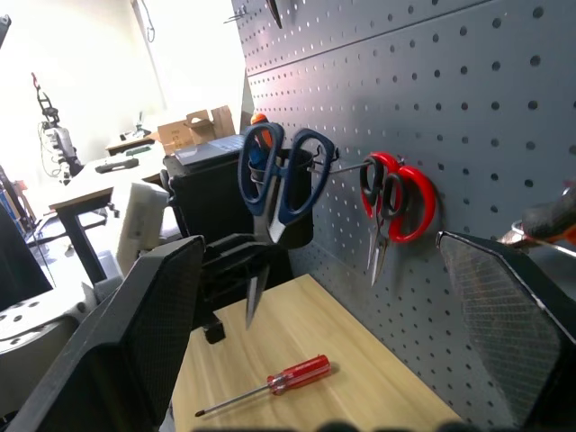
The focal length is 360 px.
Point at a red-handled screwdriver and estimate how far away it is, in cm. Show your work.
Position in the image: (294, 377)
Edge pixels: (199, 416), (329, 363)
Size in pixels = √((329 - 199)² + (416 - 363)²) = 140 px
Real size ≈ 17.5 cm
Distance = focal length × real size / size in pixels = 360 × 17.5 / 140 = 45.0 cm
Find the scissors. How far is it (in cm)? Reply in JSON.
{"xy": [379, 206], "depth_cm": 33.5}
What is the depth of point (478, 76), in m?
0.225
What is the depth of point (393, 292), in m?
0.409
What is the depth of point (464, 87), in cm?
23.6
